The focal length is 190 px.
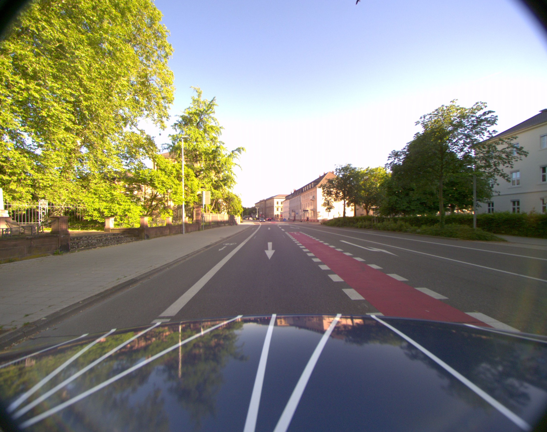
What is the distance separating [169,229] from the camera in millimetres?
15179

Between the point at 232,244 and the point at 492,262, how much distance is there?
11.6 m

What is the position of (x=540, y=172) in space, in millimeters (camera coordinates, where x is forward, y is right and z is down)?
(30102, 41625, -7087)

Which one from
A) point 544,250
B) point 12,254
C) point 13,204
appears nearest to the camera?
point 12,254

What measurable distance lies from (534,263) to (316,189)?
185 feet

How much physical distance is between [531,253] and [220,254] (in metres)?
13.9

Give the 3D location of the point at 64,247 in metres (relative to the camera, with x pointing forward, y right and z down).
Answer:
(7.56, -8.26, 1.14)

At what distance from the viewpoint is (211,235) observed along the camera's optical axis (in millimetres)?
16812

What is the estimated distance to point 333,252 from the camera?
28.6ft

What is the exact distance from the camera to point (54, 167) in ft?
63.1

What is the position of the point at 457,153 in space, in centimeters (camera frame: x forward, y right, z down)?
(1324, 1264, -448)

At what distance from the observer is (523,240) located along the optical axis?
12.9 m

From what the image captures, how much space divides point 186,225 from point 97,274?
43.0 ft

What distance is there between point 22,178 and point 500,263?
97.3ft

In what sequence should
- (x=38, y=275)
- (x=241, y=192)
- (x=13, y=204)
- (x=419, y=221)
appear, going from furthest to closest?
(x=241, y=192), (x=419, y=221), (x=13, y=204), (x=38, y=275)

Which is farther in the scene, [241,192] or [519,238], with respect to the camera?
[241,192]

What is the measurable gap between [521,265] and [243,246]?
36.1 ft

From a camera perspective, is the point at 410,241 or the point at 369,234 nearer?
the point at 410,241

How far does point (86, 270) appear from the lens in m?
5.93

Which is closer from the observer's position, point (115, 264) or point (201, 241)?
point (115, 264)

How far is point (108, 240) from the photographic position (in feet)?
34.3

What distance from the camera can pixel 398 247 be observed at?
9.90 meters

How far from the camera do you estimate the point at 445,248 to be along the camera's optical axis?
9.62 m
